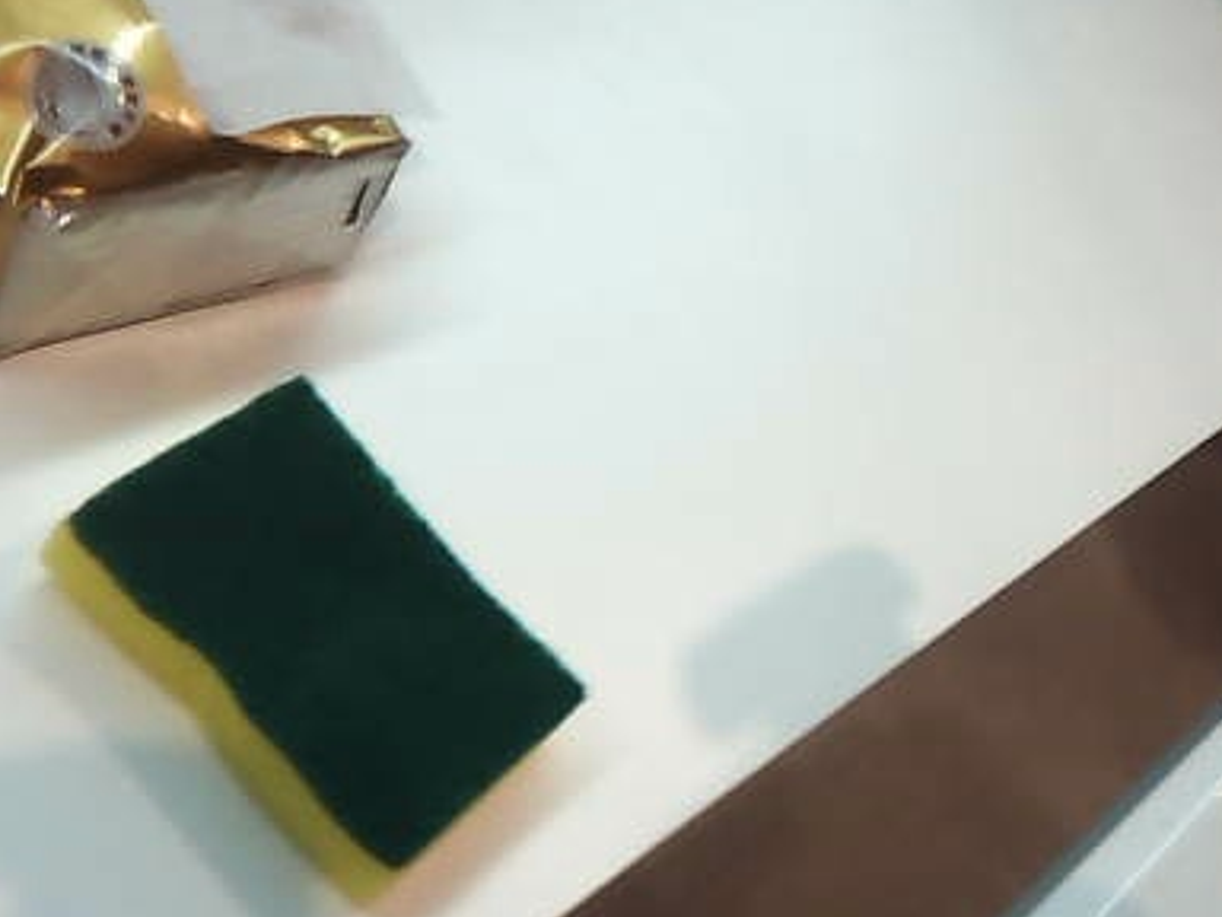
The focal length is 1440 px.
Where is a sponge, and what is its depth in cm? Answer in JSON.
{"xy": [256, 561], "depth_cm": 31.7}
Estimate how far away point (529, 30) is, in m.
0.468
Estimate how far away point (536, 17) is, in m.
0.471
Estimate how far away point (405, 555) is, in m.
0.338
